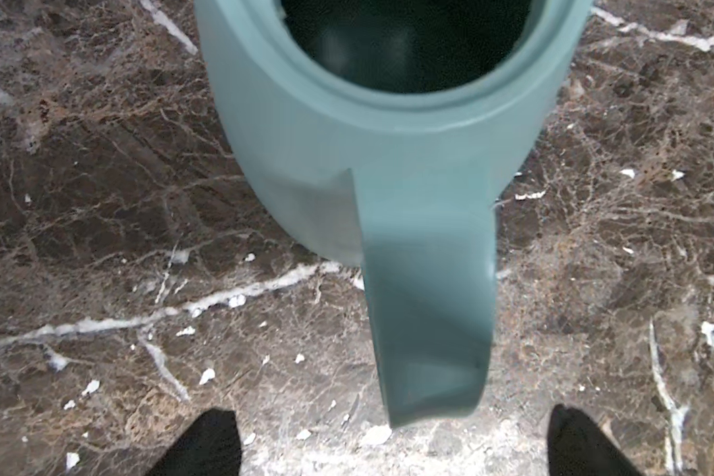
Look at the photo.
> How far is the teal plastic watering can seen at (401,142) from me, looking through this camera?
About 8.2cm.
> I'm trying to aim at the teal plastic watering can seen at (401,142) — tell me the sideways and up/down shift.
Right: 0.2cm / up: 5.5cm.
